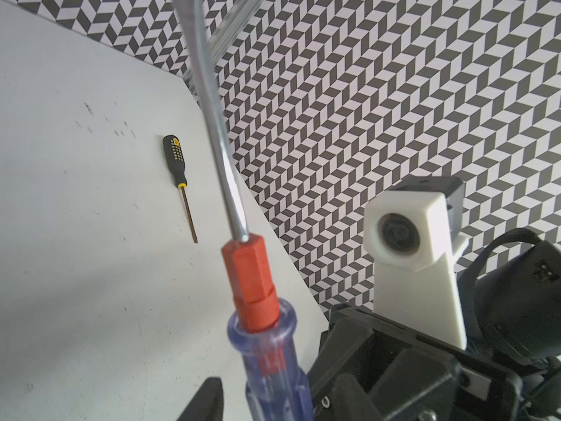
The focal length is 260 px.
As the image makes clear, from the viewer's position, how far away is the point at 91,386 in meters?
0.217

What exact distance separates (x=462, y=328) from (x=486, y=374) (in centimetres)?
1.9

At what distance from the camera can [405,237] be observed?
0.125 metres

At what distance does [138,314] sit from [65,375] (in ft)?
0.276

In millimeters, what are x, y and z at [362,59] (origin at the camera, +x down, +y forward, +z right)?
(-304, 613, 178)

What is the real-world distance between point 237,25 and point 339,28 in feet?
0.835

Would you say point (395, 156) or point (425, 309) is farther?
point (395, 156)

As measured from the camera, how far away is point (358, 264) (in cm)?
67.1

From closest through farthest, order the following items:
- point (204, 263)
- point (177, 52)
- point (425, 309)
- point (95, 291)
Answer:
point (425, 309) < point (95, 291) < point (204, 263) < point (177, 52)

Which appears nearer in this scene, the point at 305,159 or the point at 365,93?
the point at 365,93

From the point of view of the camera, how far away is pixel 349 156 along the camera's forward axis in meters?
0.645

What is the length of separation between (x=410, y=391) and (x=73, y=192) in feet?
1.205

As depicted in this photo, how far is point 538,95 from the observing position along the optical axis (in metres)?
0.523

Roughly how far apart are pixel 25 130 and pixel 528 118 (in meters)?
0.791

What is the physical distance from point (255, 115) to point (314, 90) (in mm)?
160

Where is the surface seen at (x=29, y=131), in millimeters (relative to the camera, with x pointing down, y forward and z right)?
(-86, 302, -293)

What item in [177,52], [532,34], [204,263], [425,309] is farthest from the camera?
[177,52]

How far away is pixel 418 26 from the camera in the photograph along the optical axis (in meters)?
0.572

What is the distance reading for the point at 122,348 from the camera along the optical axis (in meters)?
0.254

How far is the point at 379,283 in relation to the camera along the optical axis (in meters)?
0.151

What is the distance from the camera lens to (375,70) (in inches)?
23.92

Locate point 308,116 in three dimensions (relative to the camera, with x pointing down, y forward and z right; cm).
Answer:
(-20.9, 66.6, 6.8)

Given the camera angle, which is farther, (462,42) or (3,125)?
(462,42)
